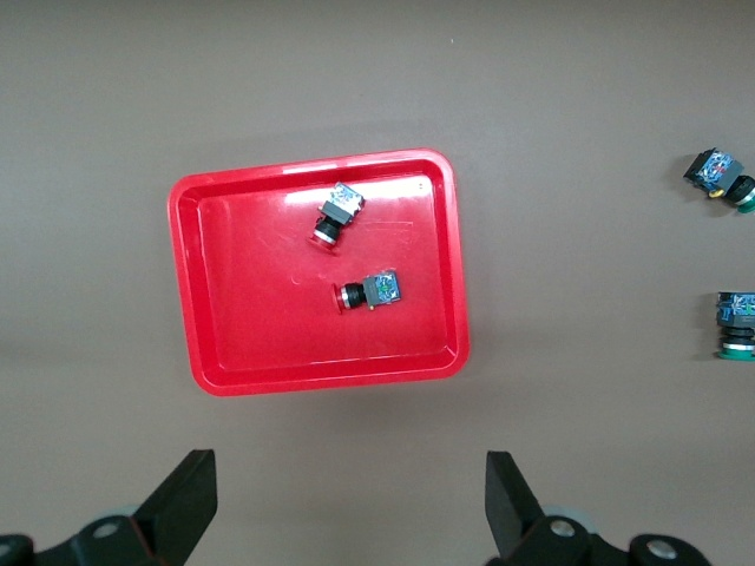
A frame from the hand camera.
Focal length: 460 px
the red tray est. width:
327 mm
